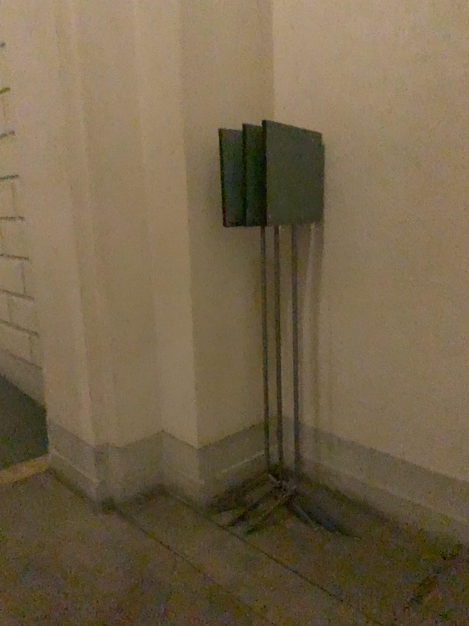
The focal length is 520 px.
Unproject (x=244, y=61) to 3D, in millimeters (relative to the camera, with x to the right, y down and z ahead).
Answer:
(51, -1153, 2434)

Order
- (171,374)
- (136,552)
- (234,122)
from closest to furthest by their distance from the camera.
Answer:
(136,552) < (234,122) < (171,374)

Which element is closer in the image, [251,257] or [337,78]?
[337,78]

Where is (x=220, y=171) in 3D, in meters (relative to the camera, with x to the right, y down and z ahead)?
(-0.06, -0.61, 2.33)

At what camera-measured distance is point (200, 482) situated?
8.53ft

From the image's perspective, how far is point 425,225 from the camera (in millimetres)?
2125

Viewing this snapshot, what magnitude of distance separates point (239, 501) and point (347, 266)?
1286mm

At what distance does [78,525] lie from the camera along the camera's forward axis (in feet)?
8.06

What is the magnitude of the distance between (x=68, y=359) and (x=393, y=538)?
1.79 m

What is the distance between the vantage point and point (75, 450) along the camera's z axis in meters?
2.75

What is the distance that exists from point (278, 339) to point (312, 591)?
1212 mm

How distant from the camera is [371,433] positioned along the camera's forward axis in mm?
2486

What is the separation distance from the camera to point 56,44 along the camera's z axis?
7.48 feet

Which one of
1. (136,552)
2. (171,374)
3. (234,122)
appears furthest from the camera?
(171,374)

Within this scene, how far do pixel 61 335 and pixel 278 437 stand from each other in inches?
52.0

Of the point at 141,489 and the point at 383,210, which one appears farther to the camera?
the point at 141,489

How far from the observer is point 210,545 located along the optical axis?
2281 millimetres

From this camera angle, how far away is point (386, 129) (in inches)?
85.8

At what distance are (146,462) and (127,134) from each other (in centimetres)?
161

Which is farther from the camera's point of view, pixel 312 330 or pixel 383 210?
pixel 312 330

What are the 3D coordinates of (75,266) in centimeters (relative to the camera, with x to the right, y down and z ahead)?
(-74, -19, 243)

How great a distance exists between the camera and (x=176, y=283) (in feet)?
8.13

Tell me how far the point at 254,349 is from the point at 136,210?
94 cm
